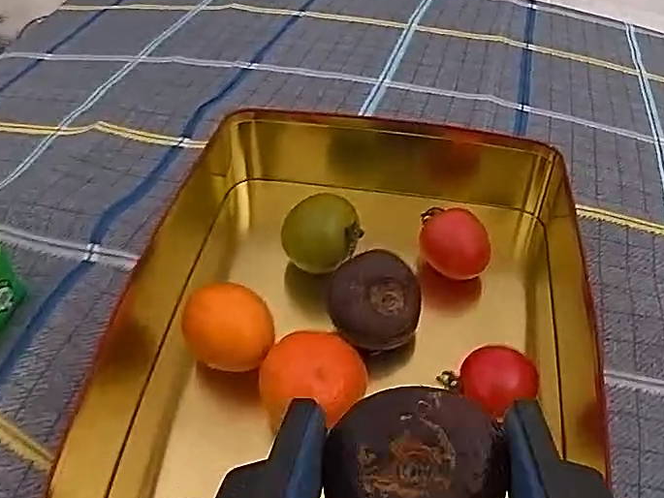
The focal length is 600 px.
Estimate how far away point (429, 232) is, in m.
0.28
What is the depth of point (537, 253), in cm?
30.5
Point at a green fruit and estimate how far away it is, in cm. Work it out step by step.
Pixel: (321, 233)
Edge pixels: (288, 258), (353, 206)
Apparent size = sqrt((353 - 288)^2 + (258 - 206)^2) = 83 px
Actual size ≈ 3.8 cm
Depth = focal length * actual size / apparent size = 600 * 3.8 / 83 = 27.5 cm
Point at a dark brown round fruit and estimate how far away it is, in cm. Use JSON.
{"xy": [416, 476], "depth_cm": 9.6}
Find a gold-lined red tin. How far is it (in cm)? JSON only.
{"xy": [101, 391], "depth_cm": 18.5}
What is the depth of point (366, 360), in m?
0.26
